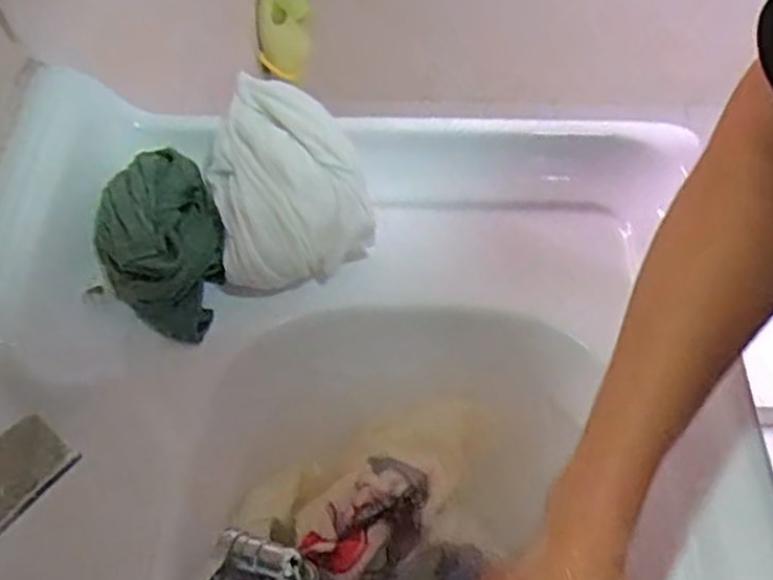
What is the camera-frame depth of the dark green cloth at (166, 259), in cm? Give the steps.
Opposite edges: (171, 148), (171, 340)
Physical size across the view: about 13.1 cm
Size in pixels = 340 - 148 = 192 px
Focal length: about 770 px
Depth = focal length * physical size / size in pixels = 770 * 13.1 / 192 = 52.5 cm
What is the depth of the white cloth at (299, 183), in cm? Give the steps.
Opposite edges: (270, 79), (270, 294)
Physical size across the view: about 14.9 cm
Size in pixels = 294 - 79 = 215 px
Depth = focal length * physical size / size in pixels = 770 * 14.9 / 215 = 53.4 cm
